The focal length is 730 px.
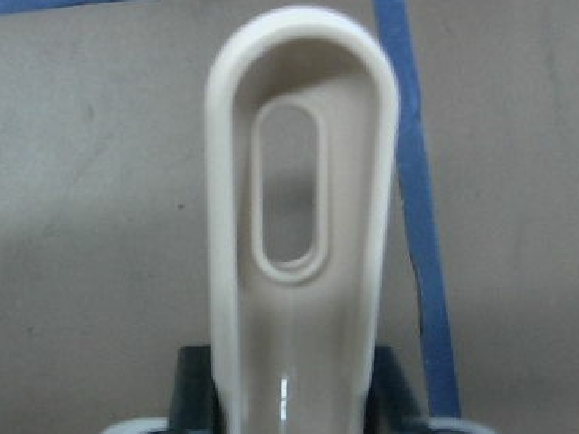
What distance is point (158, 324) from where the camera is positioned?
0.227 metres

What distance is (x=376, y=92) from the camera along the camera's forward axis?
12.5 centimetres

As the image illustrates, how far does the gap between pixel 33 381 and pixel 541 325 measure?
0.162 metres

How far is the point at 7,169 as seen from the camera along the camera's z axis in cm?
22.4

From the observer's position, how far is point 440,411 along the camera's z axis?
23.5 centimetres

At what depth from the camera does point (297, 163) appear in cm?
23.2

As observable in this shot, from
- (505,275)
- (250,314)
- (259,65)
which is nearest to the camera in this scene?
(259,65)

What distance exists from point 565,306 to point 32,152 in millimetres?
177

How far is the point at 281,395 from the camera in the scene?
0.503 feet

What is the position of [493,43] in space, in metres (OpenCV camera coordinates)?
(0.065, -0.056, 0.242)

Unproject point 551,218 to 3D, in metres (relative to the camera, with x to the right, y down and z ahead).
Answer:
(0.084, 0.001, 0.243)

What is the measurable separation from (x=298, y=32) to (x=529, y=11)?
15.3 centimetres

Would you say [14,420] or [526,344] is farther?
[526,344]

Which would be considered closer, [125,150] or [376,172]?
[376,172]

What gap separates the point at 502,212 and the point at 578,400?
6.5cm

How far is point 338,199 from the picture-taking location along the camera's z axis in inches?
5.51

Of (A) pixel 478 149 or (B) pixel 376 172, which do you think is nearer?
(B) pixel 376 172

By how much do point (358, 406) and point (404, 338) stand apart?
9.5 cm

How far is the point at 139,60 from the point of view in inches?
9.06

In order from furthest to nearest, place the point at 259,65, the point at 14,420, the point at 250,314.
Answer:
1. the point at 14,420
2. the point at 250,314
3. the point at 259,65

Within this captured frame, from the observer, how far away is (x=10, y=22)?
22.6 cm

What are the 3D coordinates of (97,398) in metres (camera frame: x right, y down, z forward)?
(-0.060, 0.057, 0.223)

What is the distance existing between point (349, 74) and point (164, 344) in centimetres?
12.9
